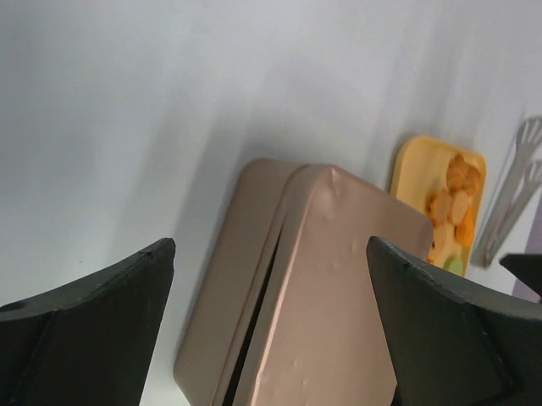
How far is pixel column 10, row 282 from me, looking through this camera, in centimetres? About 16.5 cm from the camera.
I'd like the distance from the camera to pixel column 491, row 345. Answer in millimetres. Pixel column 491, row 345 sits about 65 mm away.
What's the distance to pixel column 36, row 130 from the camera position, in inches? The depth is 6.4 in.
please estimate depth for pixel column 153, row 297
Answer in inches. It's 4.8 in away.
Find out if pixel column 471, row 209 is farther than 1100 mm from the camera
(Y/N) N.
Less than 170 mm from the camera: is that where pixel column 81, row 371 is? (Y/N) Y.
